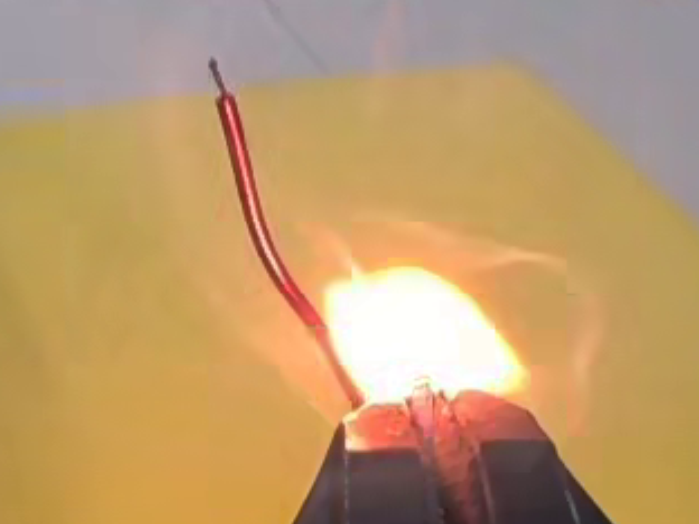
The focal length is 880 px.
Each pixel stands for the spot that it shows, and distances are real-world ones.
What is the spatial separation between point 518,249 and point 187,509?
0.210m

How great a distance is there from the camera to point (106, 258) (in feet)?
1.140

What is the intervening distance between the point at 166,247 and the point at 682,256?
247 millimetres

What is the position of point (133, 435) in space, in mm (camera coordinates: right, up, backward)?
(-70, -57, -280)

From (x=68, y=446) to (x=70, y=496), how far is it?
0.065 feet

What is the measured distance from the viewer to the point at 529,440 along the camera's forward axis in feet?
0.260

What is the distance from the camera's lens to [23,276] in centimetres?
33.2

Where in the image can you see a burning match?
(424,393)

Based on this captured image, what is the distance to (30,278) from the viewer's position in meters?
0.332

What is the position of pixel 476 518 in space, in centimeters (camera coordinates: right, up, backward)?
(1.0, -2.1, -7.1)

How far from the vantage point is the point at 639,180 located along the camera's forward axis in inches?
18.96

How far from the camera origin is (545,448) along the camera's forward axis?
0.256 ft

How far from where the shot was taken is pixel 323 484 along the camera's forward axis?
0.075 m

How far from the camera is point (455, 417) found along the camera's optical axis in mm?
84
